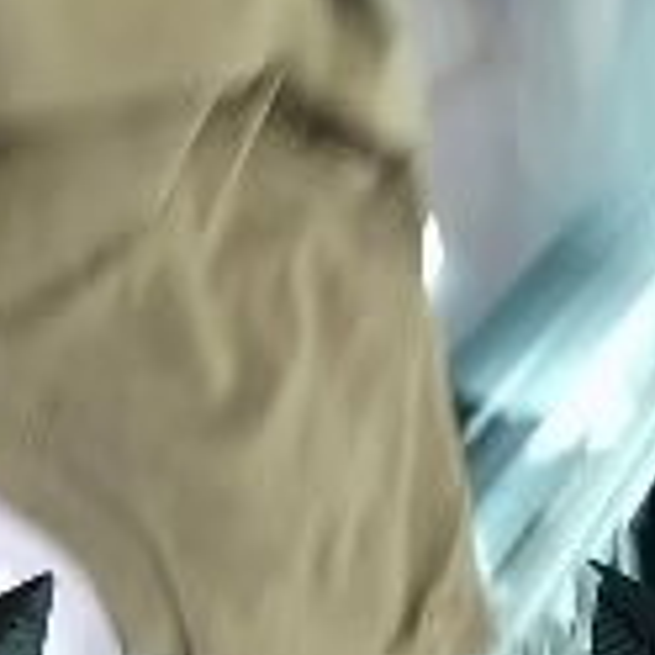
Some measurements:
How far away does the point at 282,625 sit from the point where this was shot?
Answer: It's about 48.0 centimetres away.
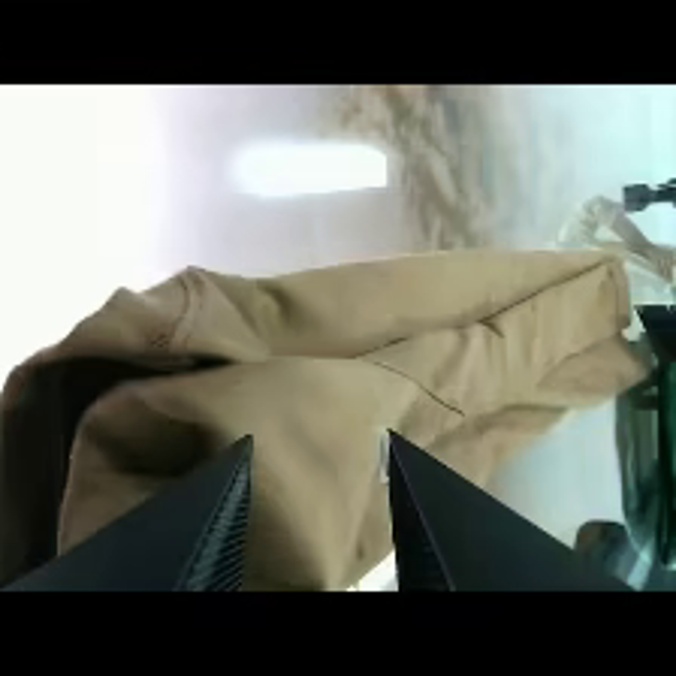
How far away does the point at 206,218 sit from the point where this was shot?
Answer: It's about 31.8 centimetres away.
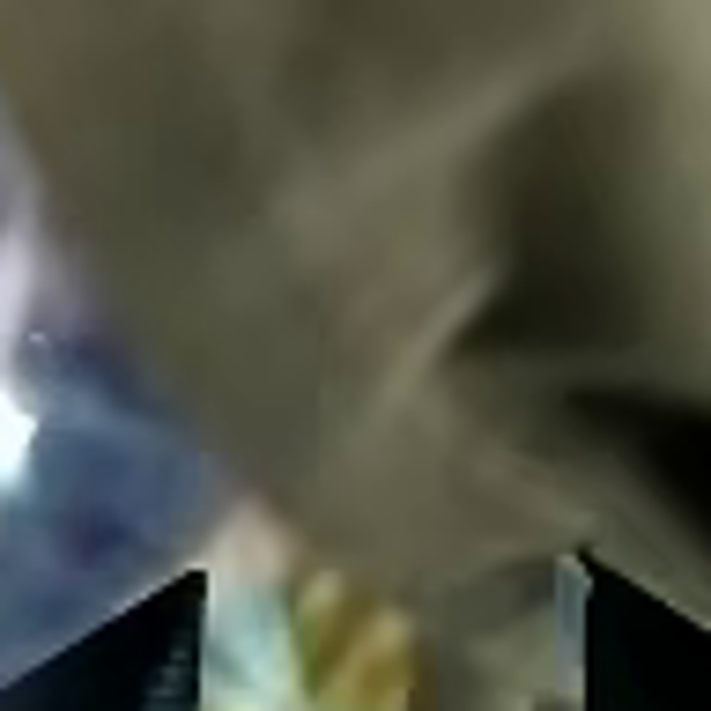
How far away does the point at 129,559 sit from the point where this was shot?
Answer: It's about 21.4 centimetres away.
